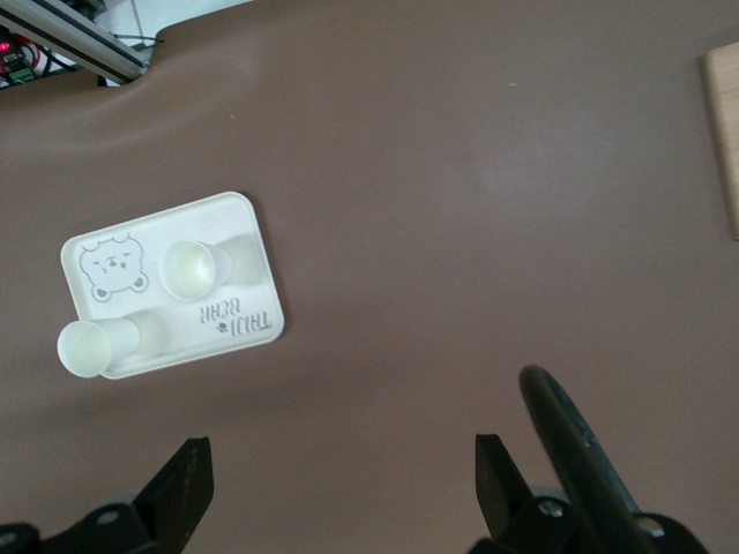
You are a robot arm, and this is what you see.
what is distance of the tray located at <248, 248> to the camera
about 63.4 centimetres
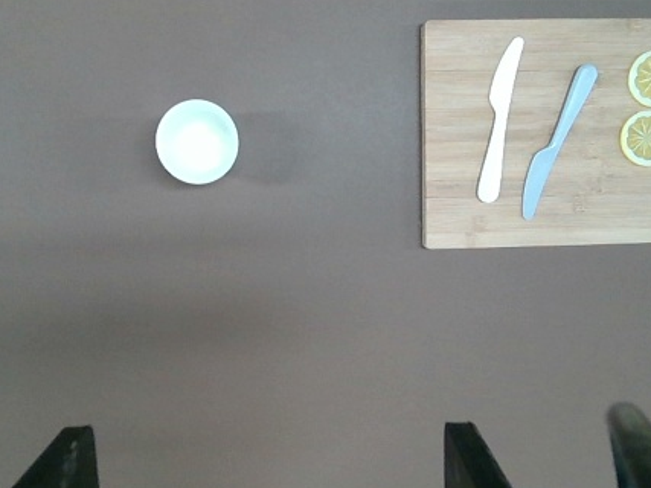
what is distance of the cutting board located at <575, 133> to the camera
about 63.5 centimetres
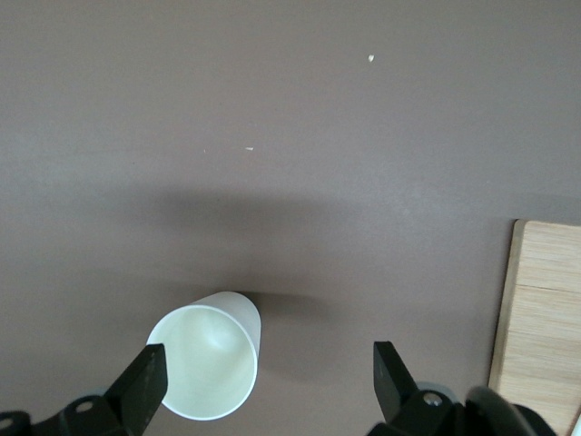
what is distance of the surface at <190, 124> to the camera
about 30.4 centimetres
